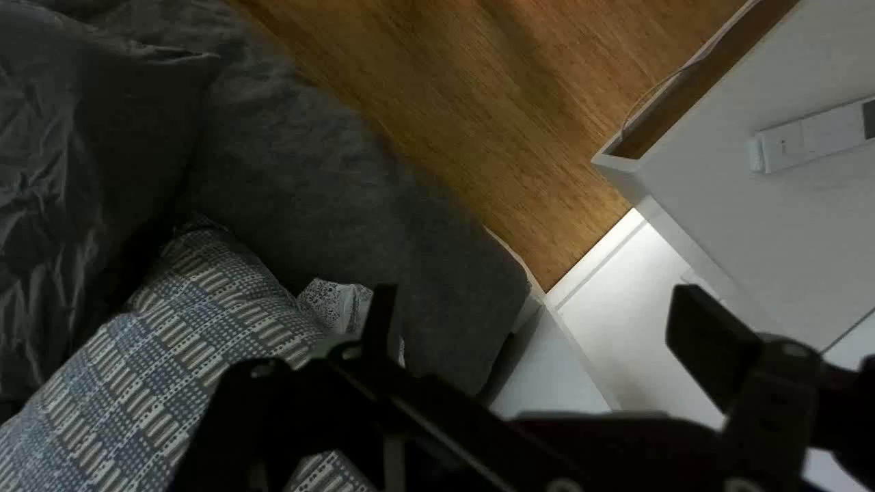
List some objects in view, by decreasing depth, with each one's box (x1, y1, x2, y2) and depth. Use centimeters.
- gray bed: [0, 0, 529, 407], 67.6 cm
- dark gray pillow: [0, 0, 218, 421], 55.1 cm
- white nightstand: [593, 0, 875, 350], 53.3 cm
- patterned pillow: [0, 219, 368, 491], 51.9 cm
- white remote control: [750, 97, 875, 174], 48.7 cm

